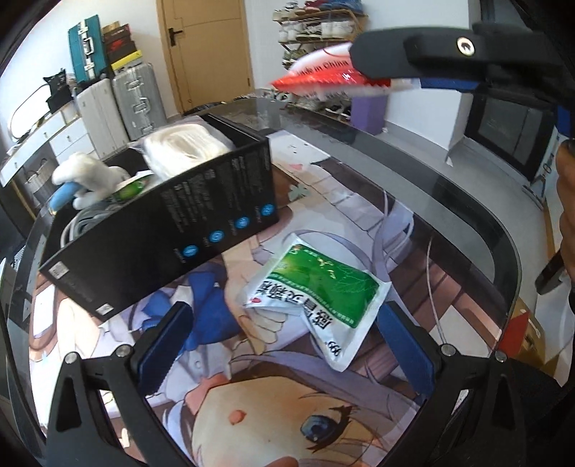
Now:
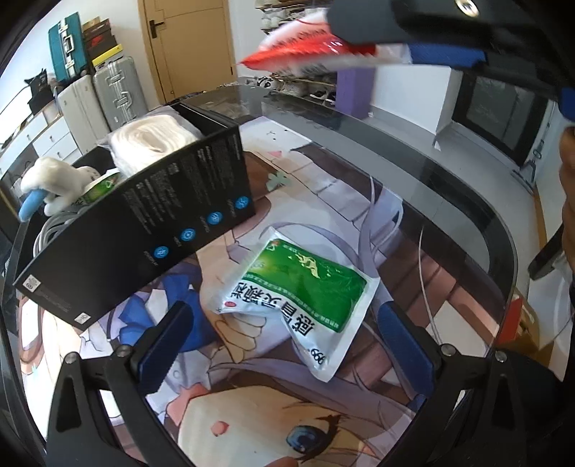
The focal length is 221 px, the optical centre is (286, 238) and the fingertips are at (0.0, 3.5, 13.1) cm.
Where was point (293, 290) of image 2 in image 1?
[313, 289]
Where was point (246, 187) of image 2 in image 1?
[272, 196]
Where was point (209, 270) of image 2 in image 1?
[234, 270]
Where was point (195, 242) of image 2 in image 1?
[222, 244]
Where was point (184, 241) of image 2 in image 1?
[212, 242]
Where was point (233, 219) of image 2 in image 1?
[258, 225]
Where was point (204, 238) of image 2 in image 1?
[231, 241]
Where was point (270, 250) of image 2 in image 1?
[292, 253]
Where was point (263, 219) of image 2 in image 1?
[285, 226]
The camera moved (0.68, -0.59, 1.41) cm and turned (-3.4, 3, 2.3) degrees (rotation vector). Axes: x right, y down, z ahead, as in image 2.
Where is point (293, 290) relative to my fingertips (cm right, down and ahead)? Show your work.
In image 1: (313, 289)
Lens distortion: small
Corrected for the turn = (313, 289) rotated by (3.4, -3, -2.3) degrees = (303, 274)
Parallax in y = 274 − 290 = -16 px
Pixels from centre = 274 − 238 = 36 px
Depth = (focal length × move down − pixels from centre × move ahead) ÷ parallax = (221 × (-0.59) − 36 × 1.41) ÷ (-16) = (-130.39 − 50.76) ÷ (-16) = -181.15 ÷ (-16) = 11.3 cm
Right of the camera = (x − centre x) × depth ÷ focal length = (293 − 286) × 11.3 ÷ 221 = 0.4 cm
Down from the camera = (y − centre y) × depth ÷ focal length = (290 − 238) × 11.3 ÷ 221 = 2.7 cm
From the fingertips = (right, down, depth) − fingertips = (0.4, 2.7, 11.3) − (0.0, 3.5, 13.1) = (0.4, -0.8, -1.8) cm
Between the fingers? maybe
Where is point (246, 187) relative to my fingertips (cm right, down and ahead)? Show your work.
In image 1: (272, 196)
Lens distortion: too large to triangulate
Depth by eye ≈ 14.5 cm
Right of the camera ≈ -2.7 cm
Down from the camera ≈ -3.5 cm
From the fingertips = (right, down, depth) − fingertips = (-2.7, -3.5, 14.5) − (0.0, 3.5, 13.1) = (-2.7, -7.0, 1.4) cm
Between the fingers? no
